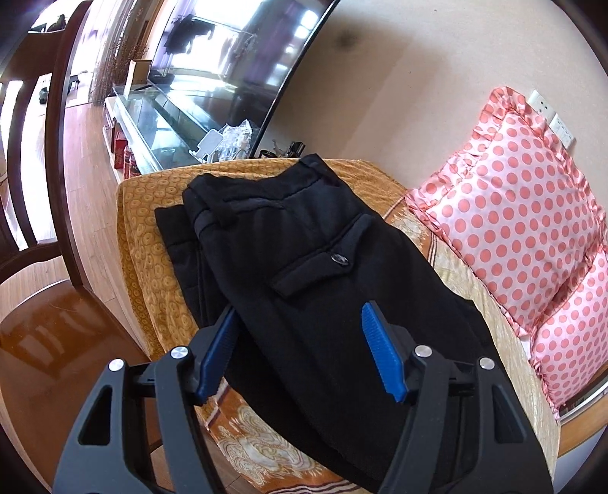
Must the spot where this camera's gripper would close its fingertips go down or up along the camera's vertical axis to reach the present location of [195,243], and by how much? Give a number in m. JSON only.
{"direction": "up", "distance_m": 0.038}

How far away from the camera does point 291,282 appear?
14.1 cm

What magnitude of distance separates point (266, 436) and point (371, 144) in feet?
2.27

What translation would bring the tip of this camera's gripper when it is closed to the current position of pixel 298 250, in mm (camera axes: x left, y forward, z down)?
(3, 30, -34)

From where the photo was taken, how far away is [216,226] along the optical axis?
139 mm

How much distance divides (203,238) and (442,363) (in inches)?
5.41

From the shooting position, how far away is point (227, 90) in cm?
63.6

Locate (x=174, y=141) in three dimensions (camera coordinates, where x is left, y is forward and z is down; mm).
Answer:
(492, 722, -408)

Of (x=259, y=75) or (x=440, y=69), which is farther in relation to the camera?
(x=259, y=75)

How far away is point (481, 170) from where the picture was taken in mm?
384

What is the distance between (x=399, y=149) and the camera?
568 mm

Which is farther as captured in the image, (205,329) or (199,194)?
(199,194)

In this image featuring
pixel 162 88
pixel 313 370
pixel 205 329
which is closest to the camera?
pixel 205 329

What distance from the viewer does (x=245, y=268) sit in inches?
5.21

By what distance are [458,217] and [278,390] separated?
48.3 cm

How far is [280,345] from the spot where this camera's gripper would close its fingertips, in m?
0.03

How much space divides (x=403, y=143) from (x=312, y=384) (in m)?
0.64

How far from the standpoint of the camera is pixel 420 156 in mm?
541

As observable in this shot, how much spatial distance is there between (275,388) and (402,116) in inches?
26.40

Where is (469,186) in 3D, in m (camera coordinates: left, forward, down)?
(-0.358, 0.398, -0.135)

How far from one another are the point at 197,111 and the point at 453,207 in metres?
0.96

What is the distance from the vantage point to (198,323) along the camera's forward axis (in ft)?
0.38

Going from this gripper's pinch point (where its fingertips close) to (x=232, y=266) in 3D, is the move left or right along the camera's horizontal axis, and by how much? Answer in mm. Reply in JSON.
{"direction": "left", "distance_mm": 40}

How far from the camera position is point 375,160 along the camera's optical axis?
0.62 m

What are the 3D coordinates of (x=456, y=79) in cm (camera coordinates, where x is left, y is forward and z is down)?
(-40.1, 38.9, -44.2)

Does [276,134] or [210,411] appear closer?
[210,411]

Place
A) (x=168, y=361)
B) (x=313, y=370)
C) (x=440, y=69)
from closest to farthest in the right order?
(x=168, y=361), (x=313, y=370), (x=440, y=69)
